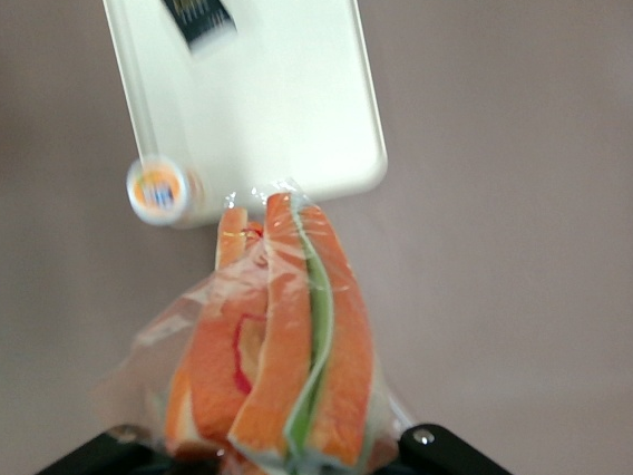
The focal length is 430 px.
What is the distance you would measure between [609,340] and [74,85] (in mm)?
688

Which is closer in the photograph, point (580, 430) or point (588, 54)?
point (588, 54)

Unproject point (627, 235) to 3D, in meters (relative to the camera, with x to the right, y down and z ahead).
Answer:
(0.374, -0.002, 0.506)

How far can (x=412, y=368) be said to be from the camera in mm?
507

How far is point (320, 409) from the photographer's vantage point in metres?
0.09

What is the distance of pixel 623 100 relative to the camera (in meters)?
0.49

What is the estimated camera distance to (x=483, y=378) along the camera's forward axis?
511 millimetres

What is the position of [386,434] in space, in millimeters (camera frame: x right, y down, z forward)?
(17, 47, 101)

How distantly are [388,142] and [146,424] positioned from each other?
0.42 m

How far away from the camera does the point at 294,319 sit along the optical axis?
10.3cm

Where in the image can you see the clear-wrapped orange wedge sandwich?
(280, 342)

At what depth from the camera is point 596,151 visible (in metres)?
0.50

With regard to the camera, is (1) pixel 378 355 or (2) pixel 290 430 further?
(1) pixel 378 355

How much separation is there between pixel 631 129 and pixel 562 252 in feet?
0.54

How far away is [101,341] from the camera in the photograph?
0.49 metres

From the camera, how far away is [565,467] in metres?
0.52

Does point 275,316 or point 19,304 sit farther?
point 19,304

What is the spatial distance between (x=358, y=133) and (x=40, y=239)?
1.224 feet
